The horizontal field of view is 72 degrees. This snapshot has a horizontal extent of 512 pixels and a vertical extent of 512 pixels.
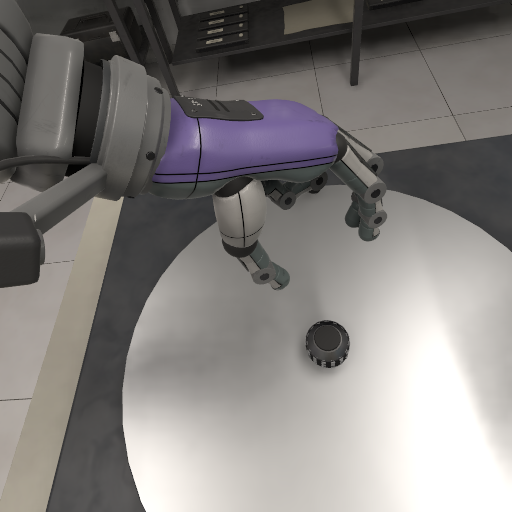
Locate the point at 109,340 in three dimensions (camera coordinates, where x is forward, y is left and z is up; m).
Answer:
(0.382, 0.158, -0.091)

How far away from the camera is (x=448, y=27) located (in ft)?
7.004

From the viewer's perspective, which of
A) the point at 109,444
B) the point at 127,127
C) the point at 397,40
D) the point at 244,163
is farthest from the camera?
the point at 397,40

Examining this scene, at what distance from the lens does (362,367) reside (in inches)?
12.08

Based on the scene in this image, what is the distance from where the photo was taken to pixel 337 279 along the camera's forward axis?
35.6 centimetres

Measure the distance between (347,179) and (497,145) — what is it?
342mm

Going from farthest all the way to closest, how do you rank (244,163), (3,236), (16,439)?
(16,439)
(244,163)
(3,236)

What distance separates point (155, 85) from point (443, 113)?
196.9cm

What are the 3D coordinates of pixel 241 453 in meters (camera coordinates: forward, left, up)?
(0.287, 0.012, -0.160)

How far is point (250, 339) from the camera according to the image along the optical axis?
338 millimetres

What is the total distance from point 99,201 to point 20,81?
44.9cm

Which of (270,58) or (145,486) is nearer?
(145,486)

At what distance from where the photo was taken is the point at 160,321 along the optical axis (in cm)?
36.5

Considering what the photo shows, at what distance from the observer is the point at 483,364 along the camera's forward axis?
0.957 ft

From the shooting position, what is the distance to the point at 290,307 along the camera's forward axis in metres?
0.348

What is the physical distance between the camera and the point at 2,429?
1281 mm

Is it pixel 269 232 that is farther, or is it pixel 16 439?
pixel 16 439

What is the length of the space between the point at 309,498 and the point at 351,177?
0.768ft

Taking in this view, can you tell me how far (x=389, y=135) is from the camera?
1735 mm

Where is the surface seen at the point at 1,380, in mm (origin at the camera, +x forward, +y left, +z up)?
(1387, 997, -488)

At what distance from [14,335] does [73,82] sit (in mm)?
1689

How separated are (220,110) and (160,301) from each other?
0.250 m

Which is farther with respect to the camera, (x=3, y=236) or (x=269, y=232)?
(x=269, y=232)
